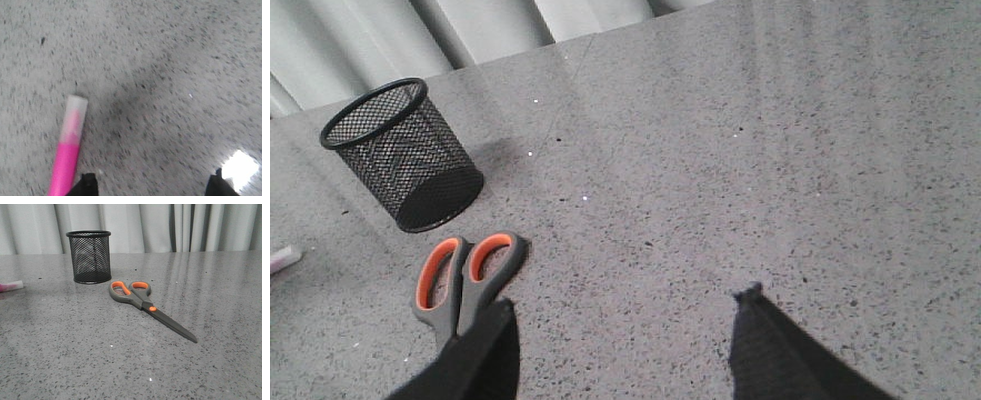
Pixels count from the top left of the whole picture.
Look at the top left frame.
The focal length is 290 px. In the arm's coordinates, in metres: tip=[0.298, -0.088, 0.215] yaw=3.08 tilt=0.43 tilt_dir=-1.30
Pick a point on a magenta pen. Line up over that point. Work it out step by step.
Magenta pen: pixel (67, 158)
Spot straight below the gripper: (168, 162)
Gap right in the picture: about -0.073 m
Gap up in the picture: about 0.001 m
Picture right, in the arm's axes = (cos(yaw), sin(yaw)) = (cos(3.08), sin(3.08)) = (-0.998, 0.062)
Picture up, in the arm's axes = (-sin(yaw), cos(yaw)) = (-0.062, -0.998)
Move = gap right * picture right + gap up * picture up = -0.073 * (-0.998, 0.062) + 0.001 * (-0.062, -0.998) = (0.073, -0.006) m
New position = tip + move = (0.298, -0.088) + (0.073, -0.006) = (0.371, -0.094) m
Length of the move = sqrt(0.073^2 + (-0.006)^2) = 0.073 m
Lined up before moving (within 0.02 m)? 0.073 >= 0.02, so no
